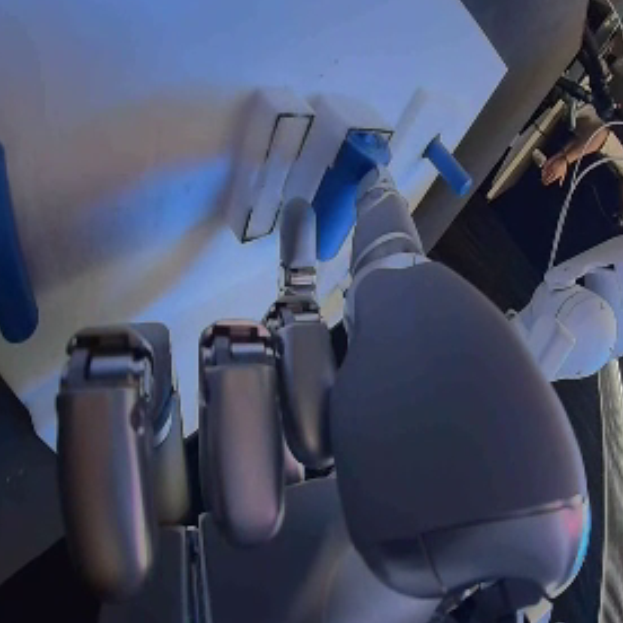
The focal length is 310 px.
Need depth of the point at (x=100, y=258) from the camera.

about 3.9 inches

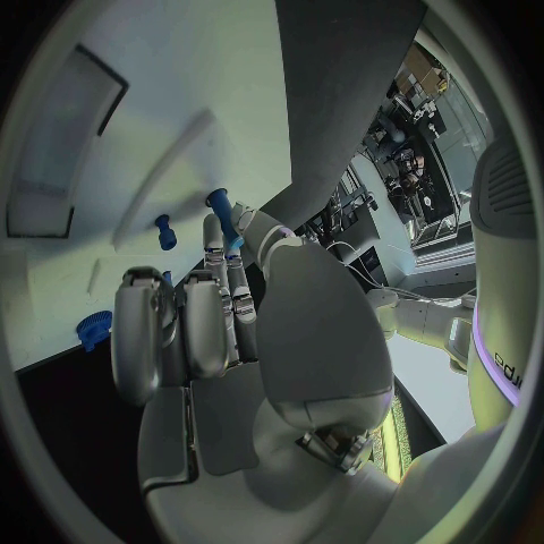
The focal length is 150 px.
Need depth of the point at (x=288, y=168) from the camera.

about 7.0 inches

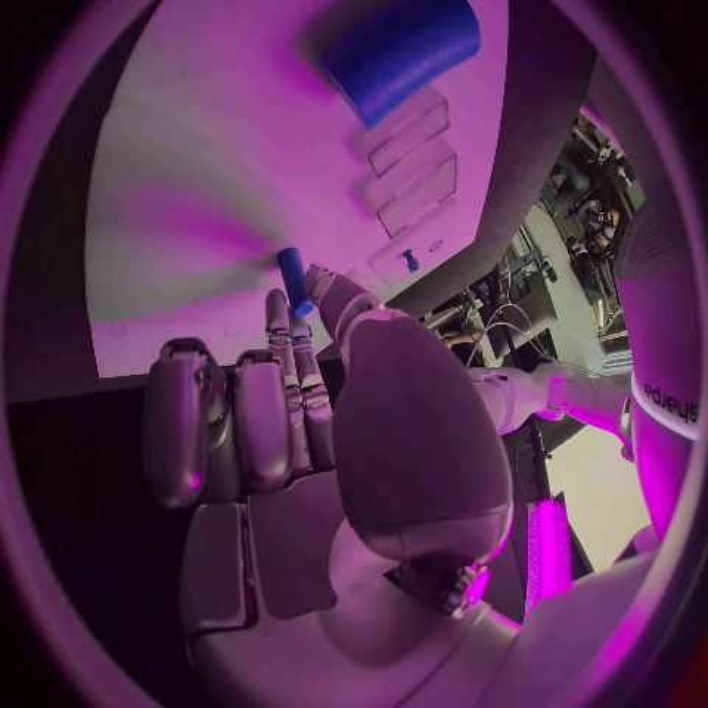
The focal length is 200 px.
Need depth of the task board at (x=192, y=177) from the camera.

about 2.5 inches

